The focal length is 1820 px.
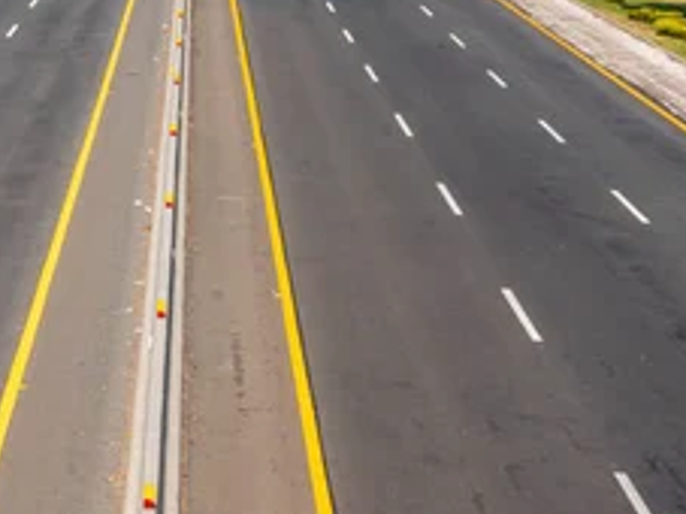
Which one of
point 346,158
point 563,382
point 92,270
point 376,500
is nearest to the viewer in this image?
point 376,500

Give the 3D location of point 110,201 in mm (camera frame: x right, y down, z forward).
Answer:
(-4260, -1028, 33192)

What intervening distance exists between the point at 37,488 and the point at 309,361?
5955 millimetres

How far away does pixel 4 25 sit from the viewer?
186 feet

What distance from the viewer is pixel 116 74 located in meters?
47.5

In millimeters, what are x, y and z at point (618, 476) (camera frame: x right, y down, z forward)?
(3052, 2453, 20900)

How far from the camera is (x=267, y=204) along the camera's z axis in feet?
111

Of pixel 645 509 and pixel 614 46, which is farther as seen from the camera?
pixel 614 46

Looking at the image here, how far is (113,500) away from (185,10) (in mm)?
41315

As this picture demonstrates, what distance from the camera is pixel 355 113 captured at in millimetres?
43367

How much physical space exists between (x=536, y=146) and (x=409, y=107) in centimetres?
508

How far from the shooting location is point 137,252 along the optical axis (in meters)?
29.5

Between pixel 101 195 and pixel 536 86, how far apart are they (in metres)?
17.6

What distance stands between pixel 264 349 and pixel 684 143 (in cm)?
1894

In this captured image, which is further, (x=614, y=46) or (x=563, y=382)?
(x=614, y=46)

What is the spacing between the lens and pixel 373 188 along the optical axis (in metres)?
35.4

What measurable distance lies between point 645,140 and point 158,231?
15405 mm

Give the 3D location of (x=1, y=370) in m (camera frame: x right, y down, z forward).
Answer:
(-4.45, 1.49, 23.49)

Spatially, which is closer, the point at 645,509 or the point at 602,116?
the point at 645,509

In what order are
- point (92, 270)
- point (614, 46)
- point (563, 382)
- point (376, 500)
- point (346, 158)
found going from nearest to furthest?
point (376, 500) < point (563, 382) < point (92, 270) < point (346, 158) < point (614, 46)

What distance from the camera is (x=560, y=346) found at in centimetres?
2578

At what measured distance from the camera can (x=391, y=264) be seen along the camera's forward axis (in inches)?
1176

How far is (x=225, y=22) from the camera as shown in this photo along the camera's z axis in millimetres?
57745
